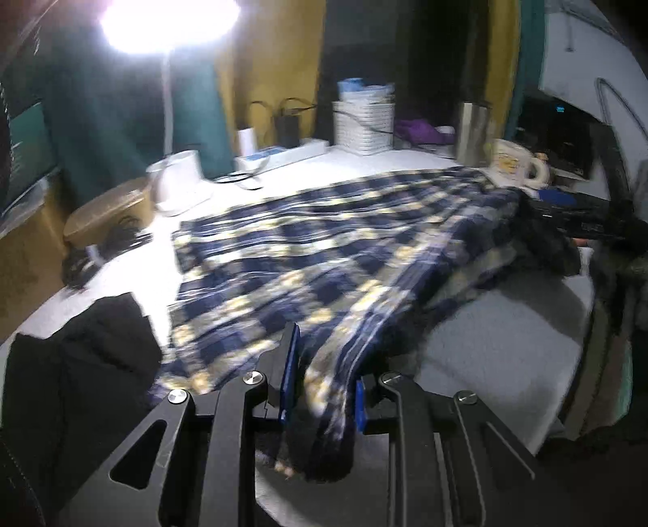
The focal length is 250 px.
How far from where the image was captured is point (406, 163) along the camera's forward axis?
0.443m

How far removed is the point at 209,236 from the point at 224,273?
0.056 meters

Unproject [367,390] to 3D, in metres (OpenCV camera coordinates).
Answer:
(0.015, 0.040, 0.073)

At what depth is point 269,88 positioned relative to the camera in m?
0.376

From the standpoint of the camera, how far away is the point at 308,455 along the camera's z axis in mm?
77

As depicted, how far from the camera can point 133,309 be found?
186mm

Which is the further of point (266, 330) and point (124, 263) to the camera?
point (124, 263)

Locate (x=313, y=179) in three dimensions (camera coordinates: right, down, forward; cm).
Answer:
(-1.4, -14.6, 39.1)

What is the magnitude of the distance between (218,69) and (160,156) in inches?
6.84

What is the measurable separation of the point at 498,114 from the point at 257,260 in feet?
2.933

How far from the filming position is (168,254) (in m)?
0.252

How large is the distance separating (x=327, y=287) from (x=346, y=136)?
420 millimetres

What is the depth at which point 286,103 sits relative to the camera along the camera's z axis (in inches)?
16.16

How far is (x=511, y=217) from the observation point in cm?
16.4

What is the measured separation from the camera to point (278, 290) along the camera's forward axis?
18.4 cm

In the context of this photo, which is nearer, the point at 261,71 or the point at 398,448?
the point at 398,448

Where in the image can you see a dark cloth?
(81, 353)

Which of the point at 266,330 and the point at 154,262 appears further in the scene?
the point at 154,262
